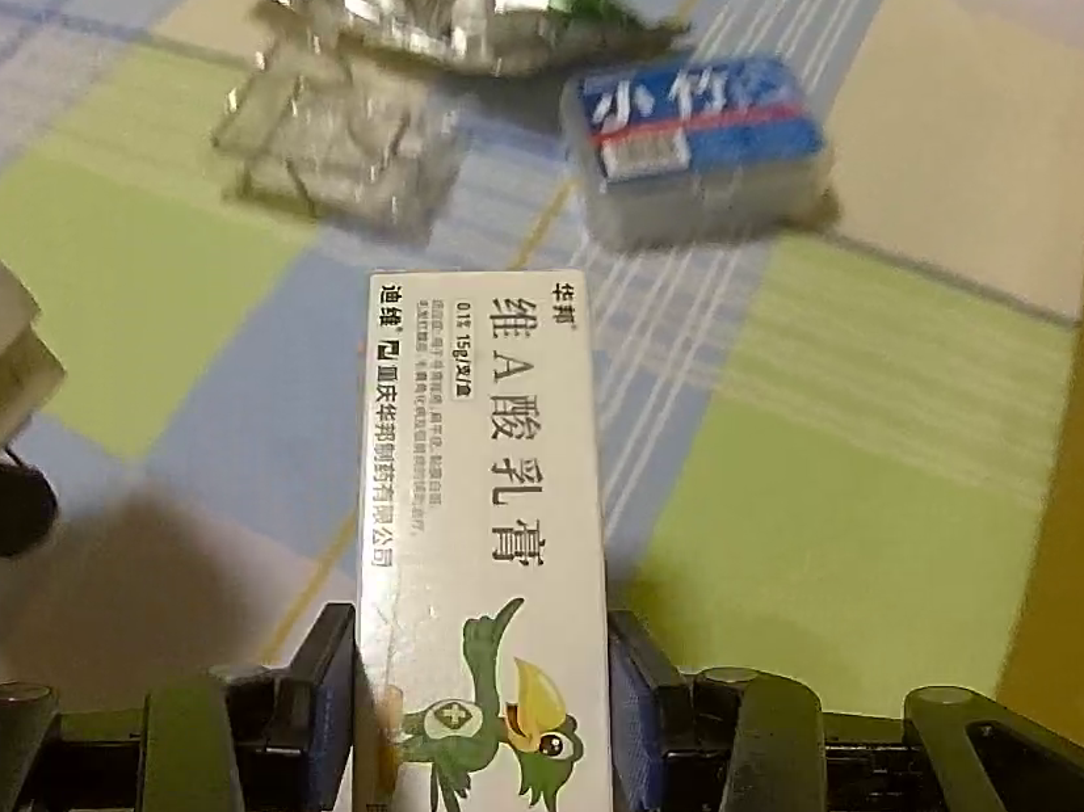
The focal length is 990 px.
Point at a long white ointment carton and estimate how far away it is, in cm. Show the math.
Position in the image: (483, 541)
Edge pixels: (356, 588), (605, 588)
Apparent size = 605 - 356 = 249 px
Physical size: about 3.5 cm
Distance from the camera = focal length * physical size / apparent size = 990 * 3.5 / 249 = 13.9 cm
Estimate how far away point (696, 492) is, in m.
0.268
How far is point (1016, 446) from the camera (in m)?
0.267
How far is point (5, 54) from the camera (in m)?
0.414
